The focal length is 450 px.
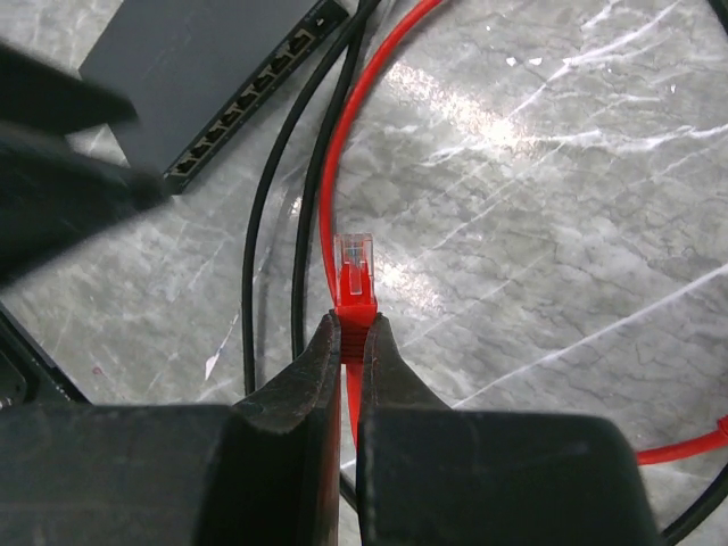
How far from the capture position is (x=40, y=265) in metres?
0.134

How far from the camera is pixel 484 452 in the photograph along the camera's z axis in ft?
0.104

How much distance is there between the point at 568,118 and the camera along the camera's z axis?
19.6 cm

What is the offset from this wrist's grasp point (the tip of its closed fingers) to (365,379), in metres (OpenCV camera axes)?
(0.004, 0.004, -0.057)

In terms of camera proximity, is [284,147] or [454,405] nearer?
[454,405]

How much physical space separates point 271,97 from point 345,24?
0.059m

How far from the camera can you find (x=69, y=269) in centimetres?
35.5

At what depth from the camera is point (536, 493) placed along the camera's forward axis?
3.0 centimetres

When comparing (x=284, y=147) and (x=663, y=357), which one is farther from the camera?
(x=284, y=147)

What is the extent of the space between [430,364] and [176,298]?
18.3 centimetres

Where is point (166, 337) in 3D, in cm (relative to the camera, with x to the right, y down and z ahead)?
(-14.6, 4.7, 31.7)

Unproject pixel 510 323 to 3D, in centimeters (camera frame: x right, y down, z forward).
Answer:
(6.7, 2.6, 21.6)

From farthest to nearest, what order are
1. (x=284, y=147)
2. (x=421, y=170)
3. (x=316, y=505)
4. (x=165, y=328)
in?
(x=165, y=328), (x=284, y=147), (x=421, y=170), (x=316, y=505)

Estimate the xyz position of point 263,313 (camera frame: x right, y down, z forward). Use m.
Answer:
(-0.068, 0.027, 0.278)

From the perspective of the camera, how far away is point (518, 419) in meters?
0.033

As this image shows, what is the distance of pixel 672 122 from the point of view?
7.11 inches

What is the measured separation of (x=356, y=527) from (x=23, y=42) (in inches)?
17.02

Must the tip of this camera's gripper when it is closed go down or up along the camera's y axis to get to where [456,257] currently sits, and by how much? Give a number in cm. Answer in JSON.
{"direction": "up", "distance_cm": 2.5}

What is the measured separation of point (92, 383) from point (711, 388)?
0.410 meters

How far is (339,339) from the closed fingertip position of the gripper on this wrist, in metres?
0.032

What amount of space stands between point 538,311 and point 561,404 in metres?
0.046

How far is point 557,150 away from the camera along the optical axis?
19.9 cm

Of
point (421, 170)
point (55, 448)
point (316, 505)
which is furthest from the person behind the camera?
point (421, 170)

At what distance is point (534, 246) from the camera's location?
208 mm

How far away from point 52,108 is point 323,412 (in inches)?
7.34

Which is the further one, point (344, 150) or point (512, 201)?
point (344, 150)

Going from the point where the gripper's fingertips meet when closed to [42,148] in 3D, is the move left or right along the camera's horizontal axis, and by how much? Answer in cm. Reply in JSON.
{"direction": "left", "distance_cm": 8.4}
